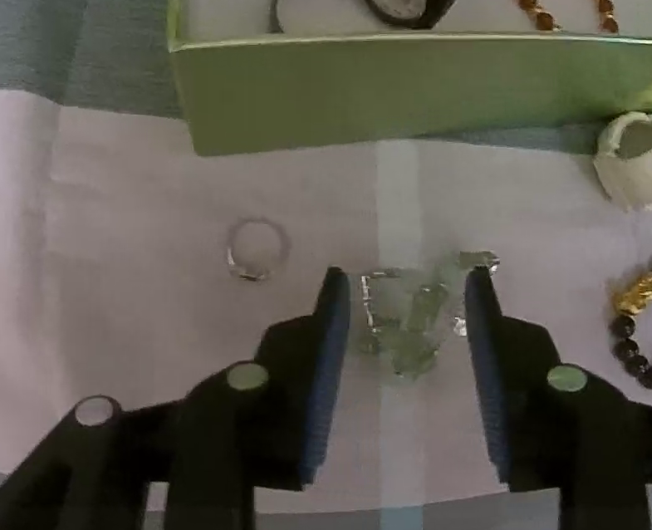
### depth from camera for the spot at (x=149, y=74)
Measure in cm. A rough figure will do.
~16 cm

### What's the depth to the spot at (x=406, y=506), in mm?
~158 mm

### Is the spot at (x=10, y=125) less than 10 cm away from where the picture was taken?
no

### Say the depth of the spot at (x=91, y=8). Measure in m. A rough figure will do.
~0.16 m

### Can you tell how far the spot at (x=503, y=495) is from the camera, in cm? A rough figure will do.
~16 cm

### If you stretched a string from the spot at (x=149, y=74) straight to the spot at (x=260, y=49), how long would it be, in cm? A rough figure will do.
~8 cm

